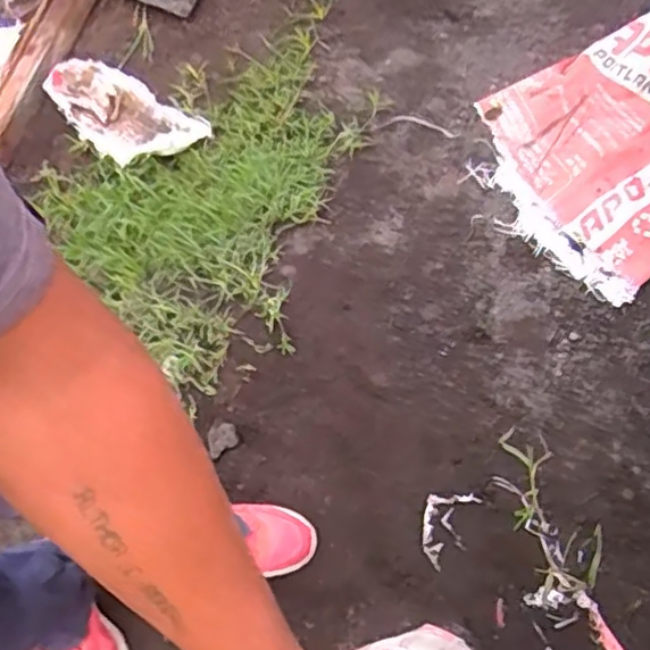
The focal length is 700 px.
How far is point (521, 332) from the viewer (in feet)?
3.554

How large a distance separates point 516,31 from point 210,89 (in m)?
0.583

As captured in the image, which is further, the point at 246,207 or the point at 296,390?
the point at 246,207

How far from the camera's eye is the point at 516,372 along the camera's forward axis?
3.466 feet

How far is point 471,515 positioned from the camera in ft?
3.160

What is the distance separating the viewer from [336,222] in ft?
4.057

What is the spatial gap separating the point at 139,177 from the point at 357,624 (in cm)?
86.0

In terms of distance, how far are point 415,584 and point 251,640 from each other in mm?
643

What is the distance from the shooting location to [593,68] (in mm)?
1220

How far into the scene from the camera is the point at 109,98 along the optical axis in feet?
4.673

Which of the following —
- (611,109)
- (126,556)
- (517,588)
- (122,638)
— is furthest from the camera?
(611,109)

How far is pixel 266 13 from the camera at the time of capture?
1443 mm

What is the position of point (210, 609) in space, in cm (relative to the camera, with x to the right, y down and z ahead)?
(-5.7, 14.5, 35.3)

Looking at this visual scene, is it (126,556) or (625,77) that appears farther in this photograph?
(625,77)

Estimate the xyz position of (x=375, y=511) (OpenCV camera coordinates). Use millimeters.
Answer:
(77, 280, 1026)

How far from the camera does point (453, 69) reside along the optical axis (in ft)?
4.305

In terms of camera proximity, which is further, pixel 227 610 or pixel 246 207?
pixel 246 207

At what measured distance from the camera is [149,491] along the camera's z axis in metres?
0.327

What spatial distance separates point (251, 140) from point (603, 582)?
3.115ft

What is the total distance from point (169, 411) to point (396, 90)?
110.8 centimetres

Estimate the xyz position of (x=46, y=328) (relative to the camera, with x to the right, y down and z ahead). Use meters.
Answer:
(-0.110, 0.003, 0.297)

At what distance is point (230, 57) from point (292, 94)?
16.9 cm

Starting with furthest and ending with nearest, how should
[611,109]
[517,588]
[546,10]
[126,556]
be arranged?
[546,10], [611,109], [517,588], [126,556]
